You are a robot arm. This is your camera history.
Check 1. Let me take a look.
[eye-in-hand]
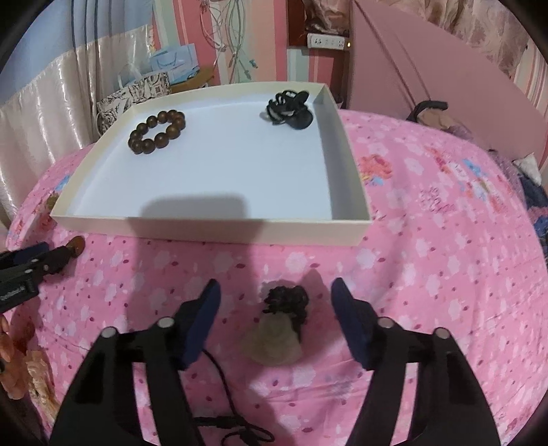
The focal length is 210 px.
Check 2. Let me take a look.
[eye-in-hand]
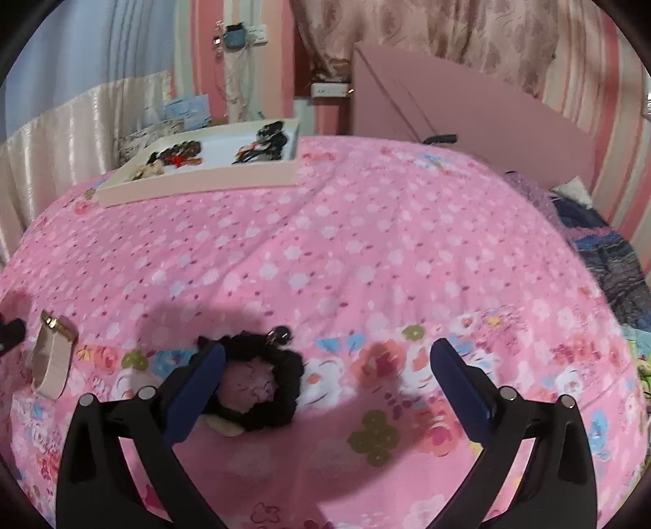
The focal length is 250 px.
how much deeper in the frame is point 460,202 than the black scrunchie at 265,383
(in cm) Approximately 14.9 centimeters.
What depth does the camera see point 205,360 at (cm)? That's 8.6 centimeters.
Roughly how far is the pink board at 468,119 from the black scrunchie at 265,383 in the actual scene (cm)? That's roughly 125.1 centimeters.
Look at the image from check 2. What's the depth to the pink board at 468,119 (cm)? Estimated at 86.6 centimeters.
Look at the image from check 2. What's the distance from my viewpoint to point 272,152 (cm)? About 33.2 centimeters from the camera.
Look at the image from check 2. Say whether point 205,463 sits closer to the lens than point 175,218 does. Yes.
